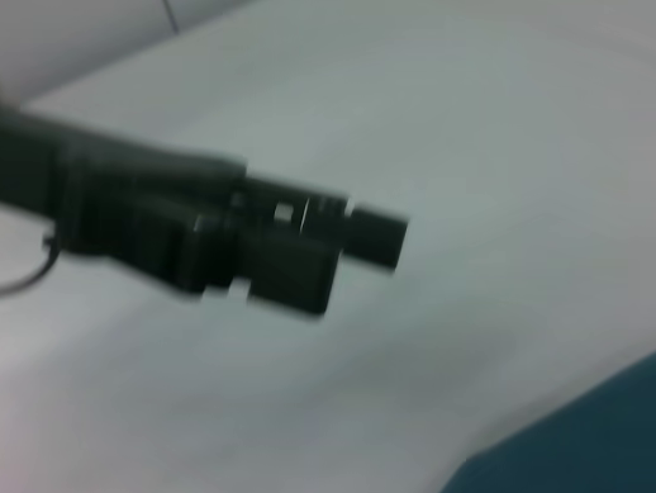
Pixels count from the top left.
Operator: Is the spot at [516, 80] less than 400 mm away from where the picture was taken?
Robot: No
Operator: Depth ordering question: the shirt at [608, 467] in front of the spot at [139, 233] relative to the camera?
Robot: No
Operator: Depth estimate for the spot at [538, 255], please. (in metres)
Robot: Somewhere near 0.353 m.
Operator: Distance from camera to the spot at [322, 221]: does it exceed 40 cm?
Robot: No
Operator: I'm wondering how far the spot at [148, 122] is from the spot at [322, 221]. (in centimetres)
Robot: About 36.6 cm.
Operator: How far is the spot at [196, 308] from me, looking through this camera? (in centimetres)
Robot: Its depth is about 38.8 cm.
